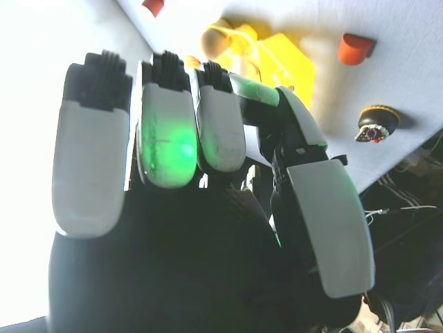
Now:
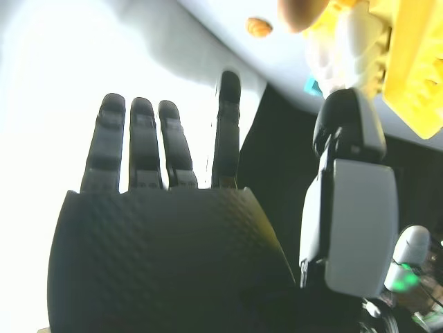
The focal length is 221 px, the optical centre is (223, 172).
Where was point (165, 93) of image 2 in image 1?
hidden
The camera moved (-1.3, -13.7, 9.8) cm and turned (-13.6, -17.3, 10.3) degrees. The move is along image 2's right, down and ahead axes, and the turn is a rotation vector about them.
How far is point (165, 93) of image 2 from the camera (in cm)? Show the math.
Match in image 1: hidden, so can't triangulate
Depth by eye ≈ 44.9 cm
